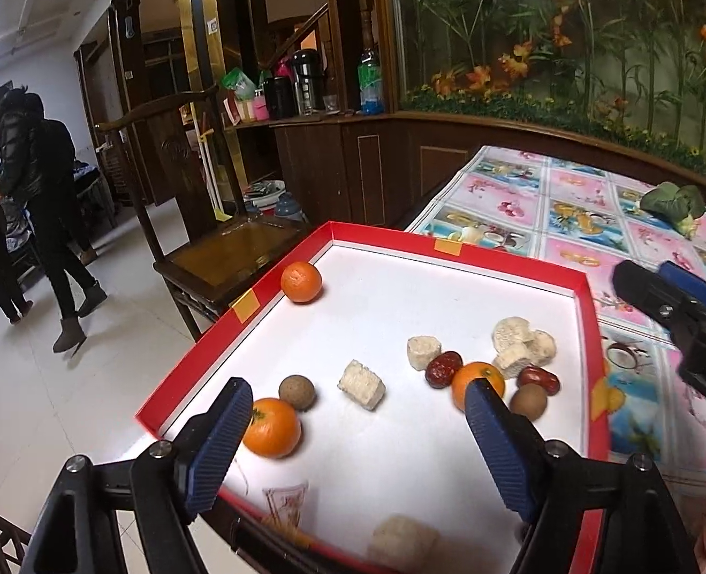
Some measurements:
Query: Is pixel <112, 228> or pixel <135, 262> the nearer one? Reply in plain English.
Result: Comparing pixel <112, 228> and pixel <135, 262>, the smaller distance from the camera belongs to pixel <135, 262>.
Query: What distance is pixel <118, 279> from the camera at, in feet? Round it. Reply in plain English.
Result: Pixel <118, 279> has a depth from the camera of 6 feet.
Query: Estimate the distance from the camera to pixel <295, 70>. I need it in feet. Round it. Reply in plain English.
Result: The camera depth at pixel <295, 70> is 5 feet.
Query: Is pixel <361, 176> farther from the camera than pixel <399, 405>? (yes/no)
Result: Yes.
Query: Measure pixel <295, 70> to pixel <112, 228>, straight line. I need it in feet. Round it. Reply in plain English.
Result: The segment joining pixel <295, 70> and pixel <112, 228> has a length of 9 feet.
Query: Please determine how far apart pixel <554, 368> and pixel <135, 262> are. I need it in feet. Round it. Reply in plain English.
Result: The Euclidean distance from pixel <554, 368> to pixel <135, 262> measures 8 feet.
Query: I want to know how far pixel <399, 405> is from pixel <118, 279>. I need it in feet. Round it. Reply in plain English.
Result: The Euclidean distance from pixel <399, 405> to pixel <118, 279> measures 8 feet.
